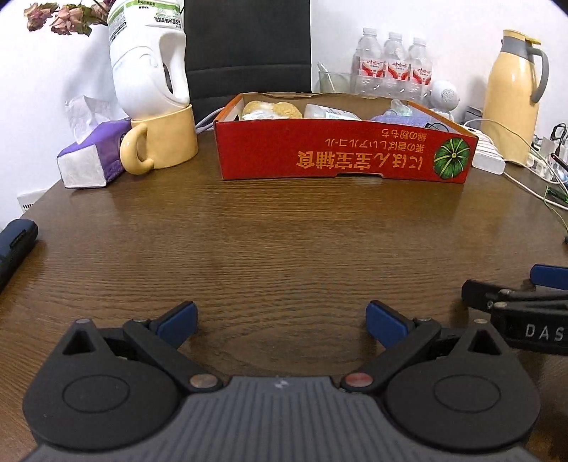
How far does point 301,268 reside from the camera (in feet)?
0.62

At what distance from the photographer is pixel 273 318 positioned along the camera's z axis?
156 mm

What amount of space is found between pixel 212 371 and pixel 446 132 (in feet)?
1.08

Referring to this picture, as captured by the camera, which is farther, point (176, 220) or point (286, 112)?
point (286, 112)

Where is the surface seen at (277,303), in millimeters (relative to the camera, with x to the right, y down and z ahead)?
(-3, 41, 164)

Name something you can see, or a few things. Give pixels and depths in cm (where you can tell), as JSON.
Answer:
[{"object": "purple tissue pack", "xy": [94, 153], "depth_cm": 27.6}, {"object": "black paper bag", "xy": [249, 46], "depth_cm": 40.7}, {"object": "yellow thermos jug", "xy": [515, 96]}, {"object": "dark blue case", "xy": [14, 242]}, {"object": "yellow mug", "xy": [160, 142], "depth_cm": 31.7}, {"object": "white detergent jug", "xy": [149, 60], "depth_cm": 24.9}]

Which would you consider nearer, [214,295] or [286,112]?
[214,295]

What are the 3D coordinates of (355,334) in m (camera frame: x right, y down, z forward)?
(0.043, 0.057, 0.144)

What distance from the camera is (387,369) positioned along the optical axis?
0.209 feet

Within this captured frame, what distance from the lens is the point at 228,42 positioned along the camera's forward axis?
40.0cm

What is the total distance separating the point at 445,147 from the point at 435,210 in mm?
91

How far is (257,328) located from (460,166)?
317 mm

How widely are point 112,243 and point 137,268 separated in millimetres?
55

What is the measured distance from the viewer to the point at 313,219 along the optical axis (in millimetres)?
235

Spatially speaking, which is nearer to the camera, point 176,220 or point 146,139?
point 176,220

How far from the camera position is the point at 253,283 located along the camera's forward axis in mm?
178

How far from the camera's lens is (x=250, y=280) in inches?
7.12

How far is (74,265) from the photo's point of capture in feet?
0.62
